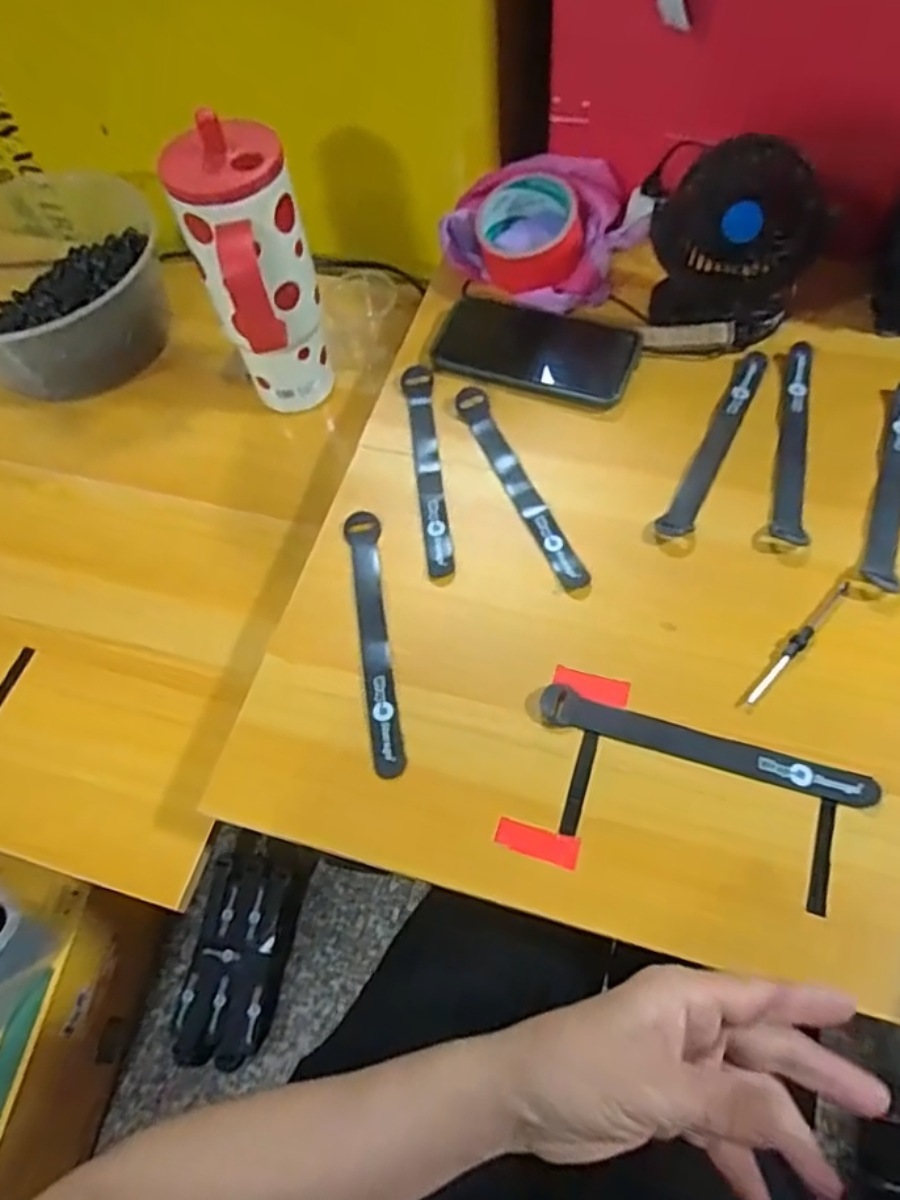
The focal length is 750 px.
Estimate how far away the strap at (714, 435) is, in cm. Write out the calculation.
Endpoints: (764, 353), (666, 540)
Physical size ≈ 15.9 cm
Apparent size = √((764 - 666)² + (540 - 353)²) = 211 px
Depth = focal length · physical size / apparent size = 750 · 15.9 / 211 = 56.5 cm
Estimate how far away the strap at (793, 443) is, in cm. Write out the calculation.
Endpoints: (793, 345), (787, 545)
Physical size ≈ 15.0 cm
Apparent size = √((793 - 787)² + (545 - 345)²) = 200 px
Depth = focal length · physical size / apparent size = 750 · 15.0 / 200 = 56.2 cm
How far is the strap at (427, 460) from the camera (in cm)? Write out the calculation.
Endpoints: (414, 366), (440, 581)
Physical size ≈ 16.7 cm
Apparent size = √((440 - 414)² + (581 - 366)²) = 217 px
Depth = focal length · physical size / apparent size = 750 · 16.7 / 217 = 57.7 cm
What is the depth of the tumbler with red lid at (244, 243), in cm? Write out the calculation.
Endpoints: (200, 110), (317, 407)
Physical size ≈ 24.8 cm
Apparent size = √((317 - 200)² + (407 - 110)²) = 319 px
Depth = focal length · physical size / apparent size = 750 · 24.8 / 319 = 58.3 cm
